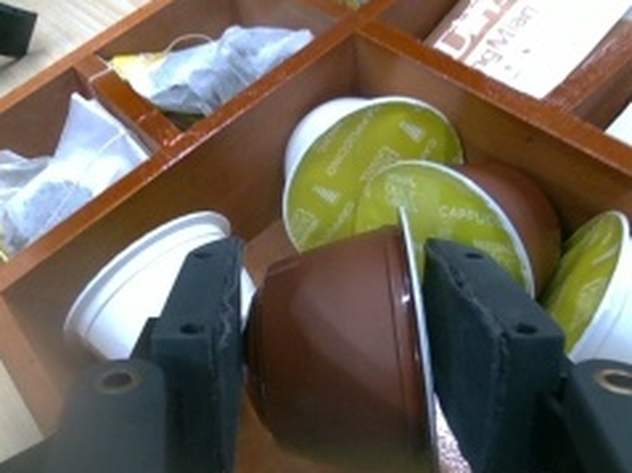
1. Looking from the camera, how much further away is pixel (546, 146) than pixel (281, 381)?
1.8 inches
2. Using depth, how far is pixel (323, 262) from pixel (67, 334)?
2.9 inches
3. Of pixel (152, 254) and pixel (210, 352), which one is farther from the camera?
pixel (152, 254)
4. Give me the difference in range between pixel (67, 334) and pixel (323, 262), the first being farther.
1.4 inches
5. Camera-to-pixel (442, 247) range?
3.9 inches
